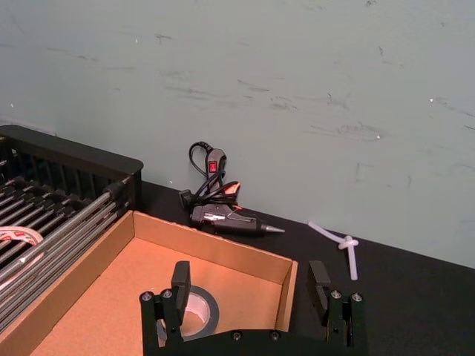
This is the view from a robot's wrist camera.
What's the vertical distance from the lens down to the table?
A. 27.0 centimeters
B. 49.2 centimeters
A. 27.0 centimeters
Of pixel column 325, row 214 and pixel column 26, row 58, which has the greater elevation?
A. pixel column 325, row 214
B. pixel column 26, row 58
B. pixel column 26, row 58
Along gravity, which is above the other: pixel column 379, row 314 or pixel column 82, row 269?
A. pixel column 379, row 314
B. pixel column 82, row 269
B. pixel column 82, row 269
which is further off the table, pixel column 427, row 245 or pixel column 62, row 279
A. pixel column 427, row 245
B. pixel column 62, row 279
B. pixel column 62, row 279
